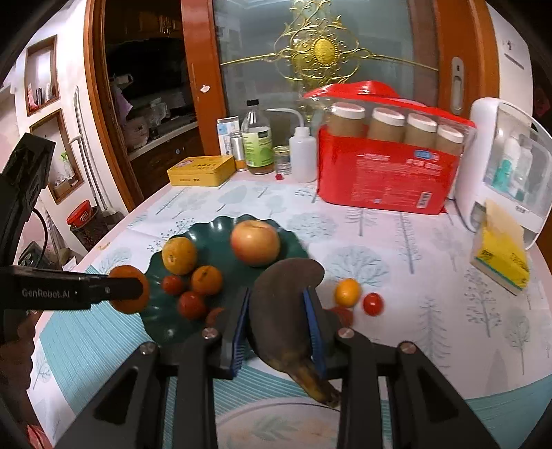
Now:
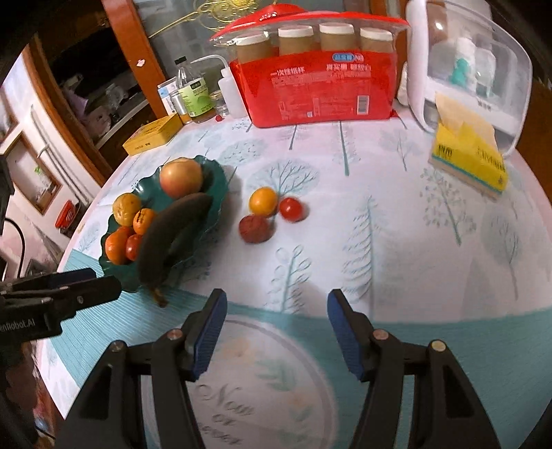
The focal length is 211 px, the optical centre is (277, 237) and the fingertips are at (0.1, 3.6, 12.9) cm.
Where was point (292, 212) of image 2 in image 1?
[375, 307]
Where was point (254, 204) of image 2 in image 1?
[341, 295]
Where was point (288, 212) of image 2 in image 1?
[370, 307]
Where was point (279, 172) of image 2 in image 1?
[353, 260]
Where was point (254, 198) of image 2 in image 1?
[341, 288]
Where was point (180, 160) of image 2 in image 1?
[257, 223]
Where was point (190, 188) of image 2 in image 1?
[267, 259]
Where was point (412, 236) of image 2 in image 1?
[458, 332]
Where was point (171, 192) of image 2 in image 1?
[246, 258]
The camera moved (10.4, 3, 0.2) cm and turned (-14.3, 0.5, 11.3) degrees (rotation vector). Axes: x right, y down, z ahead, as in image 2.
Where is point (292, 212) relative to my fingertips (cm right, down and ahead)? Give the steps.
Same point in image 1: (375, 307)
Lens distortion: too large to triangulate
Depth by eye ~ 22.4 cm
Right of the camera = (x - centre x) * depth / focal length = (292 - 277) * 22.4 / 211 = 1.6 cm
Down from the camera = (y - centre y) * depth / focal length = (212 - 237) * 22.4 / 211 = -2.7 cm
From the fingertips = (right, down, depth) - fingertips = (1.6, -2.7, 22.4) - (0.1, 3.6, 12.9) = (1.5, -6.3, 9.5) cm
Would closing now pinch that exact spot? no
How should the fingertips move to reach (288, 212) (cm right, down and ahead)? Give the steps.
Same point in image 1: (370, 307)
Lens distortion: too large to triangulate
Depth by eye ~ 22.5 cm
Right of the camera = (x - centre x) * depth / focal length = (288 - 277) * 22.5 / 211 = 1.2 cm
Down from the camera = (y - centre y) * depth / focal length = (212 - 237) * 22.5 / 211 = -2.7 cm
From the fingertips = (right, down, depth) - fingertips = (1.2, -2.7, 22.5) - (0.1, 3.6, 12.9) = (1.1, -6.3, 9.6) cm
Would closing now pinch that exact spot? no
